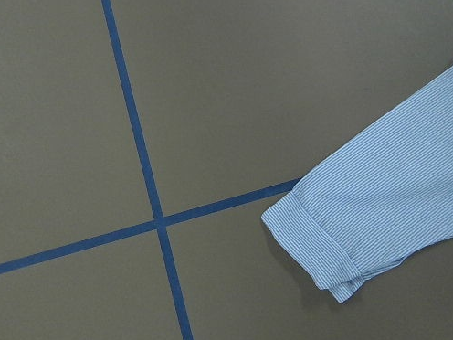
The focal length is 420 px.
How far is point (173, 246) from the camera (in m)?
0.440
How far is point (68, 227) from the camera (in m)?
0.447
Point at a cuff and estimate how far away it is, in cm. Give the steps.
Position in the image: (296, 231)
Edge pixels: (274, 204), (352, 293)
Size in the image = √((352 - 274)² + (293 - 204)²) = 118 px
Real size ≈ 11.4 cm
Distance = focal length × real size / size in the image = 420 × 11.4 / 118 = 40.6 cm
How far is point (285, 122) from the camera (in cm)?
46.6
